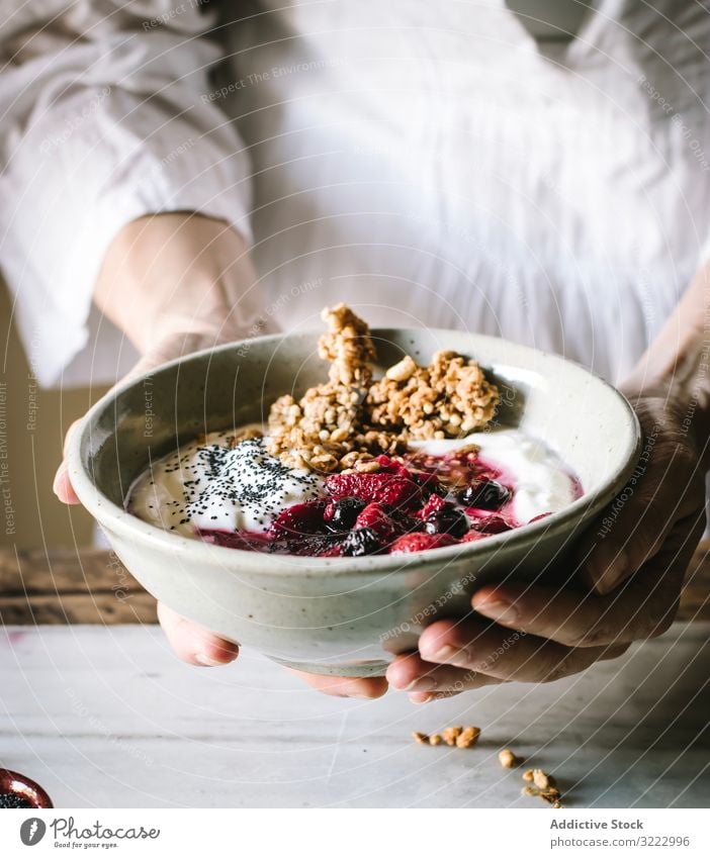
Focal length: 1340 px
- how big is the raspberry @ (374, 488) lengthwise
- Looks like 2.9 cm.
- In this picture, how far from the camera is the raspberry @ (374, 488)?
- It's 41.0 cm away.
